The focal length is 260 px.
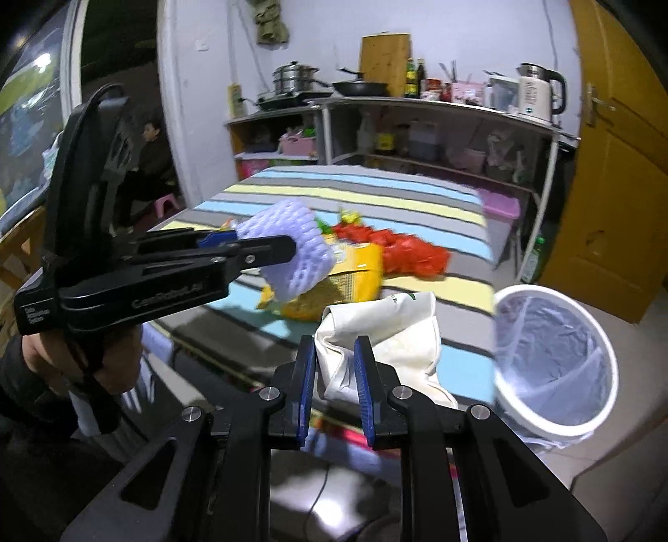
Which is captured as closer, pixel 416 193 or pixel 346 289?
pixel 346 289

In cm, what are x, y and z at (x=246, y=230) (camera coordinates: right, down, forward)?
(-5.7, -3.3, 16.5)

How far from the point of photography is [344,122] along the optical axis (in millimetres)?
1193

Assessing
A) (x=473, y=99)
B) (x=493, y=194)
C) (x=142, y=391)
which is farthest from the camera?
(x=493, y=194)

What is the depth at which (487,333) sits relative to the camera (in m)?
0.21

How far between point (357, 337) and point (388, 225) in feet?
0.91

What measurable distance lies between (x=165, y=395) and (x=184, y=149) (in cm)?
155.0

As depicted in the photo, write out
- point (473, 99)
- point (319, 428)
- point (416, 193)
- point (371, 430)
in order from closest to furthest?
point (371, 430) < point (319, 428) < point (416, 193) < point (473, 99)

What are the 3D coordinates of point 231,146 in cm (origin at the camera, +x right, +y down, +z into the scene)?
(-65.9, -87.3, 142.5)

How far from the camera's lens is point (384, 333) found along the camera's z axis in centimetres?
13.8

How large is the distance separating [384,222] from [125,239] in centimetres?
34.2

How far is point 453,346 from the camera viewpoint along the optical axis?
0.663ft

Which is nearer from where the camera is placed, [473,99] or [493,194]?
[473,99]

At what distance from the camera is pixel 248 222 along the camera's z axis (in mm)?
167

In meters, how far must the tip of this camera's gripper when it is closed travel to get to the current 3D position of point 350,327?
0.02

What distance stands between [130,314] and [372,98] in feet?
3.67

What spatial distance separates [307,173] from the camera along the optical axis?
2.025 feet

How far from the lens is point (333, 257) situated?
7.17 inches

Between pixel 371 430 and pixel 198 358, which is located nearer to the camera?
pixel 371 430

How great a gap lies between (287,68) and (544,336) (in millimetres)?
1597

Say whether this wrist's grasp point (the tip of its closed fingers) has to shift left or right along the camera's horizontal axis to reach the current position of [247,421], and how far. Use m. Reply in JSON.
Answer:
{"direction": "left", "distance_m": 0.025}

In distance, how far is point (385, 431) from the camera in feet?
0.21

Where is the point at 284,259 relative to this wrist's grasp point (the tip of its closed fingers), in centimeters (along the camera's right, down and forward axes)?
(-3.2, -5.0, 3.7)

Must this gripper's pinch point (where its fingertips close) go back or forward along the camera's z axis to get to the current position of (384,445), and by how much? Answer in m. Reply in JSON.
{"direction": "back", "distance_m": 0.065}

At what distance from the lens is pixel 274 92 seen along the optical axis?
3.931ft

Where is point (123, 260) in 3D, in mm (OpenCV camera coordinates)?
(-98, -9, 92)

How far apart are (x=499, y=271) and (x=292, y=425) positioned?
1.31 meters
